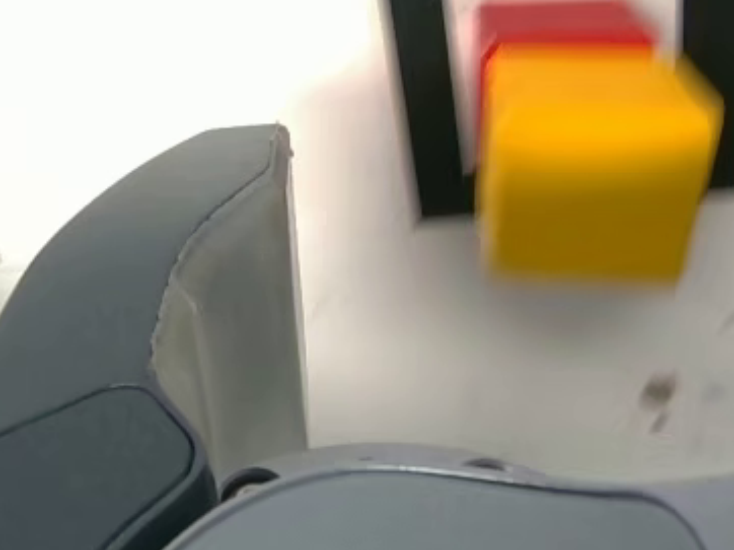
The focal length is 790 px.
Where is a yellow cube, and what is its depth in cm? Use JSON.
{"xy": [599, 145], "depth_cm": 15.5}
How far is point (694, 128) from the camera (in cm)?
15.1
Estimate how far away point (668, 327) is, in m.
0.26
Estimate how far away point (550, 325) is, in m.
0.27
